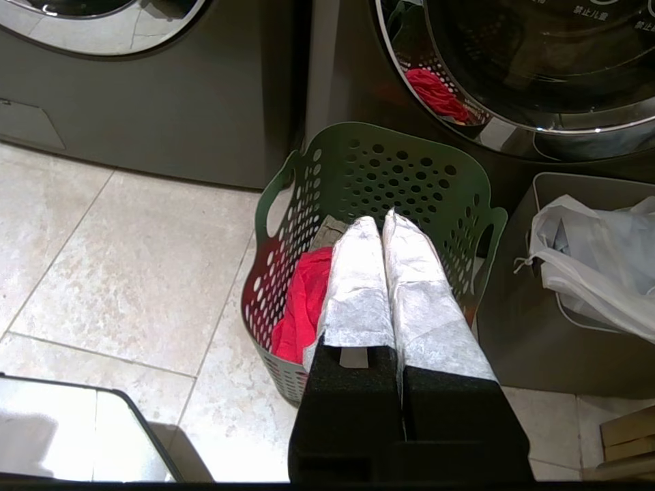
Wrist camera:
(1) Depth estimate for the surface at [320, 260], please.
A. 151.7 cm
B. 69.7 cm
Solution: B. 69.7 cm
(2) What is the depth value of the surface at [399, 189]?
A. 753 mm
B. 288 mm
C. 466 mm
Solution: A. 753 mm
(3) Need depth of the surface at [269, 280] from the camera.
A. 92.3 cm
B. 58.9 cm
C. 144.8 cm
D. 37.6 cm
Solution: B. 58.9 cm
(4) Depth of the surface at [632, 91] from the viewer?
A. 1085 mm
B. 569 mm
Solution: B. 569 mm
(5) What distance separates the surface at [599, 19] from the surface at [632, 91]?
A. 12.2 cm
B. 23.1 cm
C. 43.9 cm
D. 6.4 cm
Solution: A. 12.2 cm
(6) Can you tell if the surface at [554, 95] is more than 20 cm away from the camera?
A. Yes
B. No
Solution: A. Yes
